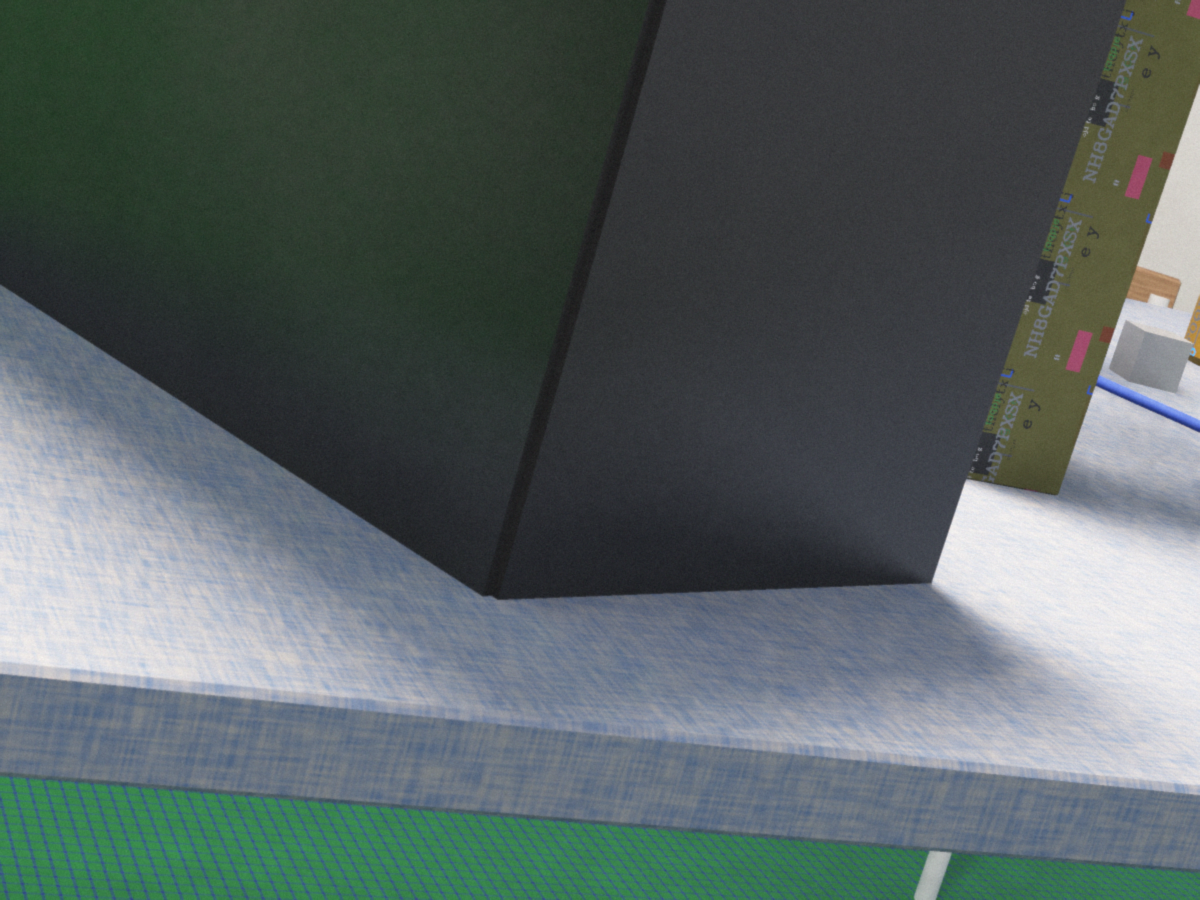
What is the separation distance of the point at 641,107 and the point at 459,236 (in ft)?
0.236

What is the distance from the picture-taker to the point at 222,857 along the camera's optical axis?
2393 millimetres

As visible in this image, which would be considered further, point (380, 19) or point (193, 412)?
point (193, 412)

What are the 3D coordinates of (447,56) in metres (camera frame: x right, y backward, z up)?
(-0.044, -0.606, 0.113)

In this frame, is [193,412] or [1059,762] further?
[193,412]

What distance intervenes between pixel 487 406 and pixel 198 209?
156 millimetres

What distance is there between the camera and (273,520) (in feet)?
1.980

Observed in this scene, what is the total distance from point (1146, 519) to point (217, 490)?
19.08 inches

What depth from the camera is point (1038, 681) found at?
66.0cm

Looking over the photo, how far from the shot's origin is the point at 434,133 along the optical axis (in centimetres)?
60.9

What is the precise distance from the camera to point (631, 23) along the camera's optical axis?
555 millimetres

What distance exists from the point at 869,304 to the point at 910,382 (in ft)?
0.136

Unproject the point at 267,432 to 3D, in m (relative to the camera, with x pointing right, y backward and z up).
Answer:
(-0.104, -0.662, 0.005)

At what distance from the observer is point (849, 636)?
650mm

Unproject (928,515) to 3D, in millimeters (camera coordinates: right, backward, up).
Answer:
(112, -721, -22)

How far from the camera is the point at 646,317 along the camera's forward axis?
0.590m

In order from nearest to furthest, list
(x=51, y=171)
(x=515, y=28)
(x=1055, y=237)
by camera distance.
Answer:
1. (x=515, y=28)
2. (x=51, y=171)
3. (x=1055, y=237)

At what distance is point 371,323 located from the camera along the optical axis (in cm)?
62.7

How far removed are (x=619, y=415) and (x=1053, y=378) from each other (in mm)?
374

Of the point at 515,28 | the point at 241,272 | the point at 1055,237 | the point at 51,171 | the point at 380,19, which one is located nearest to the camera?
the point at 515,28

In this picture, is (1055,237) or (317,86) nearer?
(317,86)

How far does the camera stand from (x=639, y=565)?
0.627 meters

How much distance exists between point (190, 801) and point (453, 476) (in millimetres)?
1997
